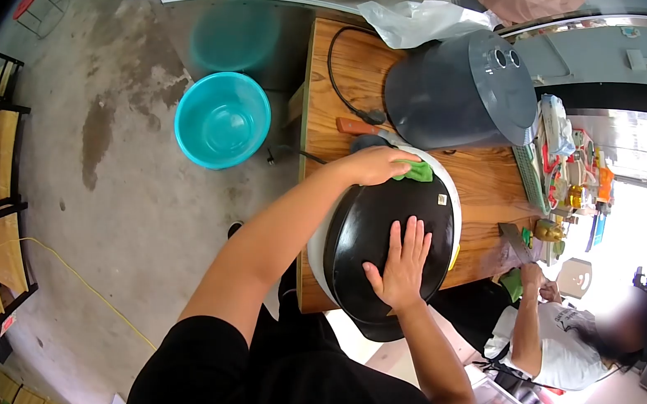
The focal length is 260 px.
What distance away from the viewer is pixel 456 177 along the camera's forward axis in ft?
2.118

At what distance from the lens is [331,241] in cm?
42.4

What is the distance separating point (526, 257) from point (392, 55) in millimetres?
800

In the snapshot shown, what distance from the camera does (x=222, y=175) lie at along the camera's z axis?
1109 millimetres

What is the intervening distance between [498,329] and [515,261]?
0.348 metres

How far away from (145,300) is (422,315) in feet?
5.043

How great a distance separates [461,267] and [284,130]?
958 mm

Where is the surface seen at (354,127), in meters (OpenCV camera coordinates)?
(0.063, -0.156, 0.511)

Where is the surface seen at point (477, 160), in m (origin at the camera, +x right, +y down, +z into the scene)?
(0.468, -0.137, 0.669)

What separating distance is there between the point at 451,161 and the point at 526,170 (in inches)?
14.94

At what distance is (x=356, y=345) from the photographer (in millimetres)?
1063

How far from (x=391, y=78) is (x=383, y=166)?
285mm

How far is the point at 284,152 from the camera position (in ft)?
3.887

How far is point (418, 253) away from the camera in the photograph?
1.399 ft

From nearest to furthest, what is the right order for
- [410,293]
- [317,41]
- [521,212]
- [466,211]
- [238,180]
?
[410,293]
[317,41]
[466,211]
[521,212]
[238,180]

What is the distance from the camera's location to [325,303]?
543mm

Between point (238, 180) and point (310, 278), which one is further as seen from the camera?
point (238, 180)

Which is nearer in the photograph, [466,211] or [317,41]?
[317,41]

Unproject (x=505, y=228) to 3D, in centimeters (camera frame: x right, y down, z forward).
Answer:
(64.9, 8.0, 73.5)

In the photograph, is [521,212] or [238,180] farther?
[238,180]

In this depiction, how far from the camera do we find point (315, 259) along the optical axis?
1.640 ft

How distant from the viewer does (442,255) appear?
0.615 metres

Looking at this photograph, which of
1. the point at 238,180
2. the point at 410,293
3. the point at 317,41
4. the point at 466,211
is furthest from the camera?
the point at 238,180
